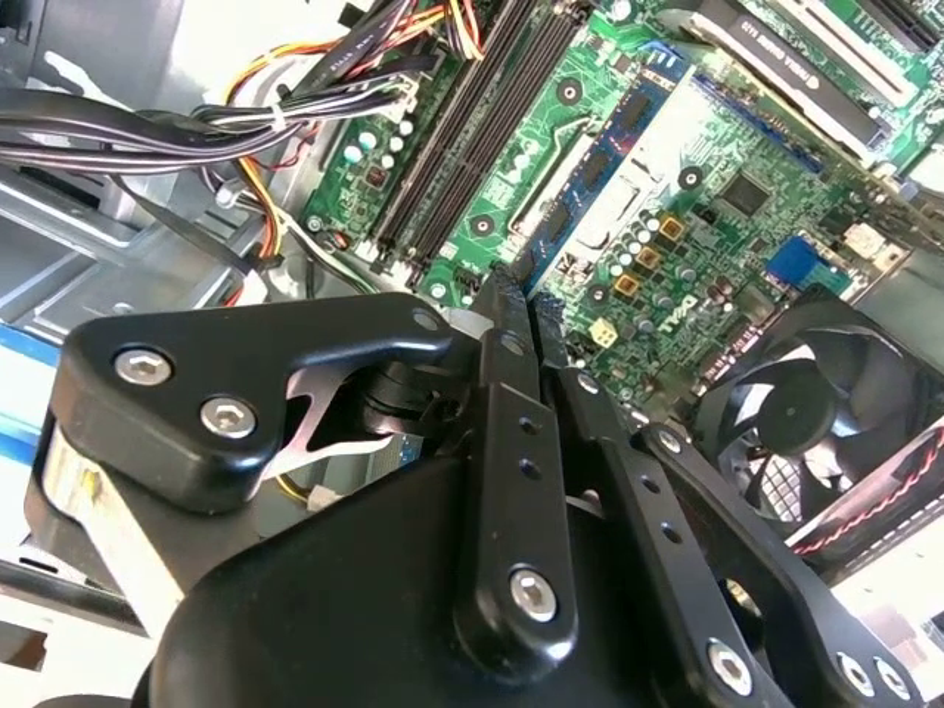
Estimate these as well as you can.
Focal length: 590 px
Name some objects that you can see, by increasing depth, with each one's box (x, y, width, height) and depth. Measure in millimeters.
black cable bundle: [0, 0, 434, 174], 183 mm
black cooling fan: [693, 288, 251, 249], 232 mm
green motherboard: [305, 0, 639, 419], 278 mm

